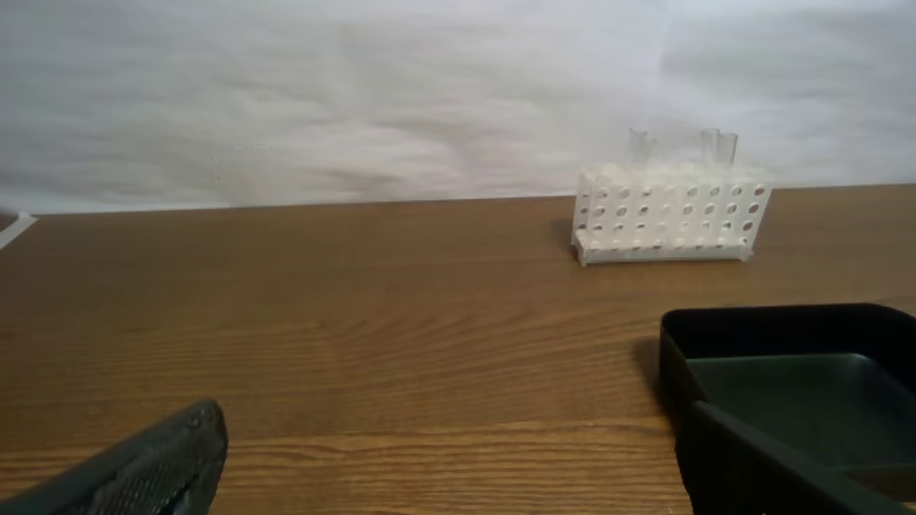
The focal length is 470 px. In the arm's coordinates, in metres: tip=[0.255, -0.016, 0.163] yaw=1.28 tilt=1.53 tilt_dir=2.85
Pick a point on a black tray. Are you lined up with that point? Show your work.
Black tray: at (803, 369)
Spot straight below the gripper: below the image
Error right in the image: about 0.249 m
Error up in the image: about 0.206 m
Image right, in the arm's axes = (cos(yaw), sin(yaw)) = (cos(1.28), sin(1.28)) = (0.287, 0.958)
Image up, in the arm's axes = (-sin(yaw), cos(yaw)) = (-0.958, 0.287)
Move = error right * image right + error up * image up = 0.249 * (0.287, 0.958) + 0.206 * (-0.958, 0.287) = (-0.126, 0.298) m
New position = tip + move = (0.255, -0.016) + (-0.126, 0.298) = (0.129, 0.282) m
Length of the move = sqrt((-0.126)^2 + 0.298^2) = 0.324 m
Lined up (within 0.02 m)? 0.324 >= 0.02, so no
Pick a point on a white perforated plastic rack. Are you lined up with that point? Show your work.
White perforated plastic rack: at (673, 212)
Spot straight below the gripper: below the image
Error right in the image: about 0.199 m
Error up in the image: about 0.365 m
Image right, in the arm's axes = (cos(yaw), sin(yaw)) = (cos(1.28), sin(1.28)) = (0.287, 0.958)
Image up, in the arm's axes = (-sin(yaw), cos(yaw)) = (-0.958, 0.287)
Move = error right * image right + error up * image up = 0.199 * (0.287, 0.958) + 0.365 * (-0.958, 0.287) = (-0.293, 0.295) m
New position = tip + move = (0.255, -0.016) + (-0.293, 0.295) = (-0.038, 0.279) m
Length of the move = sqrt((-0.293)^2 + 0.295^2) = 0.416 m
Lined up (within 0.02 m)? 0.416 >= 0.02, so no
